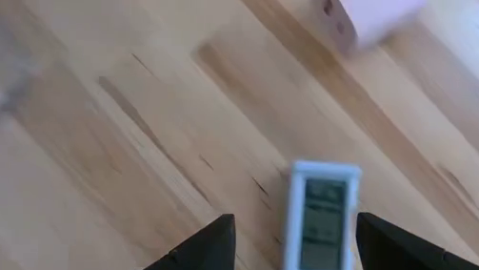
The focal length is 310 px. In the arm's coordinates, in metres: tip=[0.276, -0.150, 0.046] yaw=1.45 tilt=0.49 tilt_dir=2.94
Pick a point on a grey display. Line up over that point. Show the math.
Grey display: at (322, 238)
Spot straight below the gripper: (291, 221)
Offset right in the picture ≈ 0.015 m
Offset up in the picture ≈ -0.008 m
Picture right, in the arm's axes = (cos(yaw), sin(yaw)) = (cos(1.45), sin(1.45)) = (0.121, 0.993)
Picture up, in the arm's axes = (-sin(yaw), cos(yaw)) = (-0.993, 0.121)
Move = offset right × picture right + offset up × picture up = 0.015 × (0.121, 0.993) + (-0.008) × (-0.993, 0.121) = (0.010, 0.014) m
New position = tip + move = (0.276, -0.150) + (0.010, 0.014) = (0.286, -0.136) m
Distance to move = √(0.010² + 0.014²) = 0.017 m
Lined up before moving (within 0.02 m)? 0.017 < 0.02, so yes
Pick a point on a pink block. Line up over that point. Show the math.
Pink block: at (371, 19)
Spot straight below the gripper: (291, 221)
Offset right in the picture ≈ 0.039 m
Offset up in the picture ≈ 0.097 m
Picture right, in the arm's axes = (cos(yaw), sin(yaw)) = (cos(1.45), sin(1.45)) = (0.121, 0.993)
Picture up, in the arm's axes = (-sin(yaw), cos(yaw)) = (-0.993, 0.121)
Move = offset right × picture right + offset up × picture up = 0.039 × (0.121, 0.993) + 0.097 × (-0.993, 0.121) = (-0.092, 0.050) m
New position = tip + move = (0.276, -0.150) + (-0.092, 0.050) = (0.184, -0.100) m
Distance to move = √((-0.092)² + 0.050²) = 0.105 m
Lined up before moving (within 0.02 m)? 0.105 ≥ 0.02, so no
